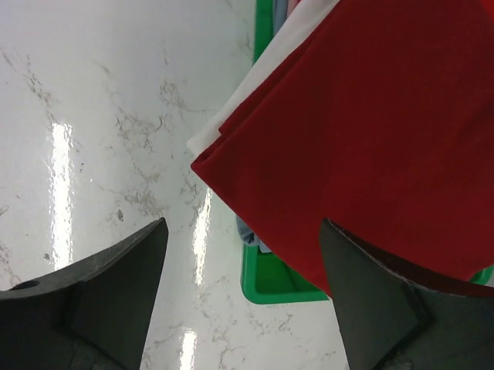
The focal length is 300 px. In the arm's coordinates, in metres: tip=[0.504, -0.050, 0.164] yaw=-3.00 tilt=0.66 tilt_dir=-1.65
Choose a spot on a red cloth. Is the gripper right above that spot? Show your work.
Red cloth: pixel (378, 144)
Where the gripper would land: (231, 204)
Gap right in the picture ~ 0.103 m
Gap up in the picture ~ 0.035 m
Picture right, in the arm's axes = (cos(yaw), sin(yaw)) = (cos(-3.00), sin(-3.00)) = (-0.990, -0.141)
Picture up, in the arm's axes = (-sin(yaw), cos(yaw)) = (0.141, -0.990)
Move = gap right * picture right + gap up * picture up = 0.103 * (-0.990, -0.141) + 0.035 * (0.141, -0.990) = (-0.097, -0.049) m
New position = tip + move = (0.504, -0.050) + (-0.097, -0.049) = (0.407, -0.099) m
Distance to move = sqrt((-0.097)**2 + (-0.049)**2) = 0.109 m
Lined up (within 0.02 m)? 0.109 >= 0.02, so no
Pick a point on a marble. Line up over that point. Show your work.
Marble: pixel (110, 82)
Where the gripper would land: (231, 204)
Gap right in the picture ~ -0.088 m
Gap up in the picture ~ 0.083 m
Picture right, in the arm's axes = (cos(yaw), sin(yaw)) = (cos(-3.00), sin(-3.00)) = (-0.990, -0.141)
Picture up, in the arm's axes = (-sin(yaw), cos(yaw)) = (0.141, -0.990)
Move = gap right * picture right + gap up * picture up = -0.088 * (-0.990, -0.141) + 0.083 * (0.141, -0.990) = (0.099, -0.070) m
New position = tip + move = (0.504, -0.050) + (0.099, -0.070) = (0.603, -0.120) m
Distance to move = sqrt(0.099**2 + (-0.070)**2) = 0.121 m
Lined up already (within 0.02 m)? 0.121 >= 0.02, so no
